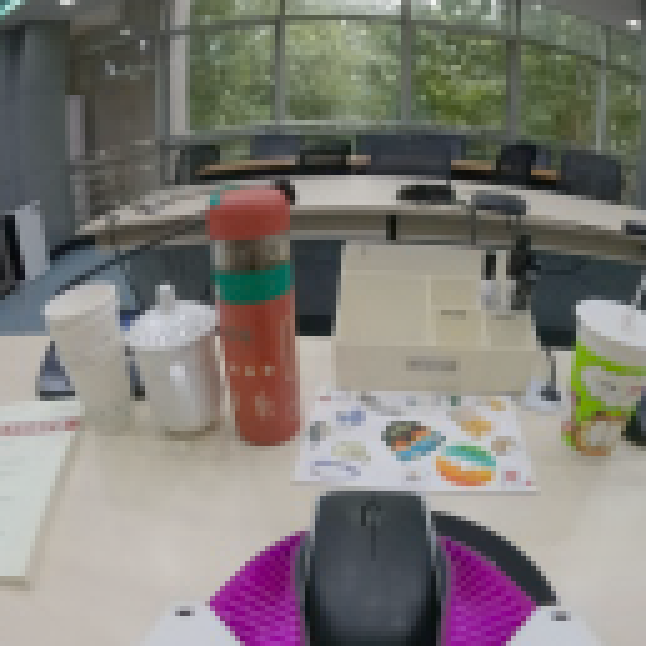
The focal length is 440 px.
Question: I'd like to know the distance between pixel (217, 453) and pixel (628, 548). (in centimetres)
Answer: 37 centimetres.

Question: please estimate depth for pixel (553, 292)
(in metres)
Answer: 1.63 metres.

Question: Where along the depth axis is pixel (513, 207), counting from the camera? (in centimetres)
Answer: 136 centimetres.

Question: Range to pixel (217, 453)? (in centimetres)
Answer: 39 centimetres.

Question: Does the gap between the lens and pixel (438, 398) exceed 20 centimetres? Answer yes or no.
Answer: Yes.

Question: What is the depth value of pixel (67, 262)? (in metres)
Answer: 4.05 metres.

